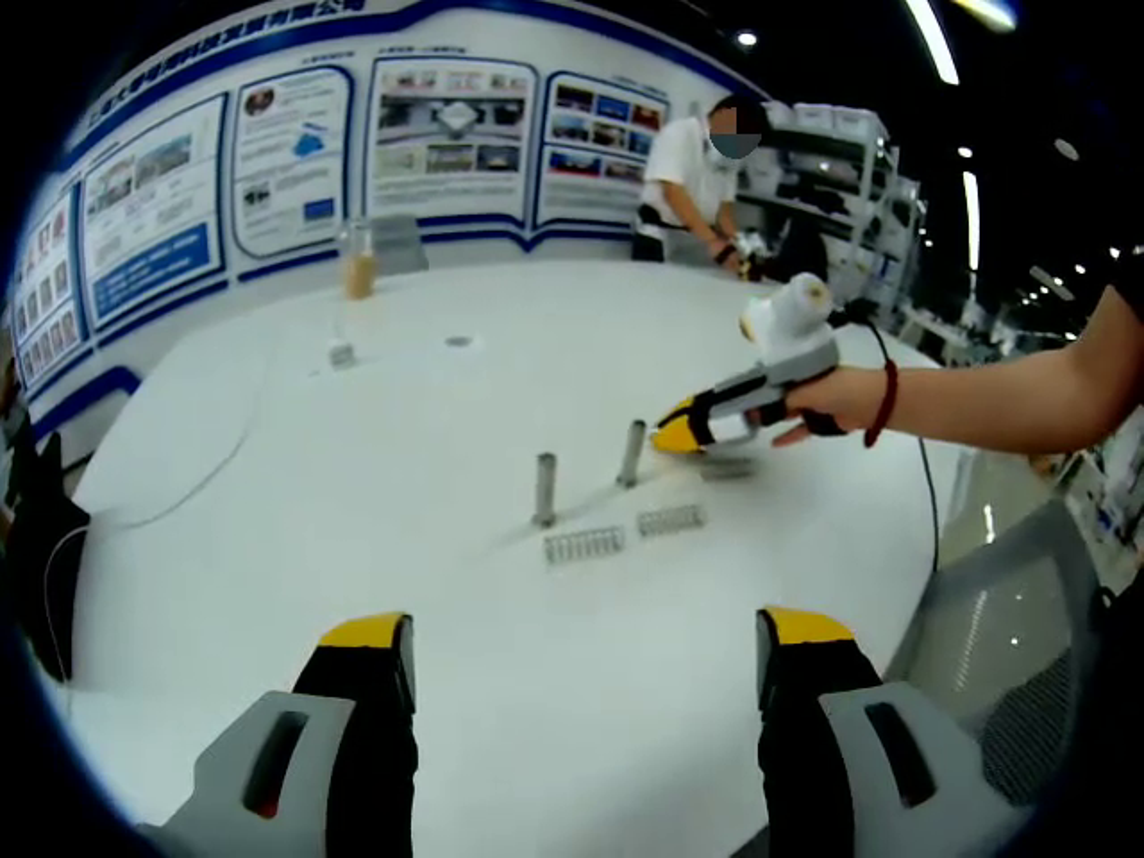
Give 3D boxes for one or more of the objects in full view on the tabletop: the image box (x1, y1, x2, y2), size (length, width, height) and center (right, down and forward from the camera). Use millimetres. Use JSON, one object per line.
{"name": "metal cylinder", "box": [533, 452, 556, 527], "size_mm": [13, 9, 58], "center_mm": [-18, 43, 248]}

